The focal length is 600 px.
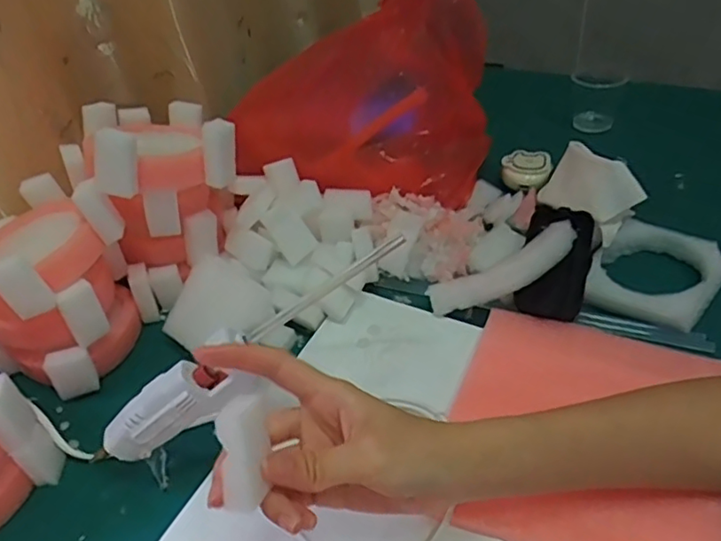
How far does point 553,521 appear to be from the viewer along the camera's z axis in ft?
1.126

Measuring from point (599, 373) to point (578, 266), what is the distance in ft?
0.311

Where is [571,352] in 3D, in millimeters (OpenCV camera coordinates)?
(154, 60, 439)

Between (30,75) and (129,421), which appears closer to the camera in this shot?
(129,421)

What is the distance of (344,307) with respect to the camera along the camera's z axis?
49.4cm

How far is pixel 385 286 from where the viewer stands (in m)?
0.521

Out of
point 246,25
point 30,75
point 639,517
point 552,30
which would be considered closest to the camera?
point 639,517

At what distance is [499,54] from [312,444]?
1.178 meters

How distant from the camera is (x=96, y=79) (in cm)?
67.3

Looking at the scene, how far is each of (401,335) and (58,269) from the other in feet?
0.848

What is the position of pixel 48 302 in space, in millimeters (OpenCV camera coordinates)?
(-220, 23, 424)

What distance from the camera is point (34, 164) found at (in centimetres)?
54.3

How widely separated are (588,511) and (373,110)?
1.182 ft

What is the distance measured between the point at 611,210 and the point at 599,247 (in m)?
0.041

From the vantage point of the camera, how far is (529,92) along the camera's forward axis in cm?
84.9

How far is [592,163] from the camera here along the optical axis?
20.41 inches

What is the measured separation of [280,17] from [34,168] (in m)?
0.466

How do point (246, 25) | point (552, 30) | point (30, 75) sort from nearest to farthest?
point (30, 75)
point (246, 25)
point (552, 30)

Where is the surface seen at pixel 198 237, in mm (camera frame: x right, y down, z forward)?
(-137, -28, 509)

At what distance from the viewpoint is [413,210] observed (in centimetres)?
52.5

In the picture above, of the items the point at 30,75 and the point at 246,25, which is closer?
the point at 30,75

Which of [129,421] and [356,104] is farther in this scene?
[356,104]

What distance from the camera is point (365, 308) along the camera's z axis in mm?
502
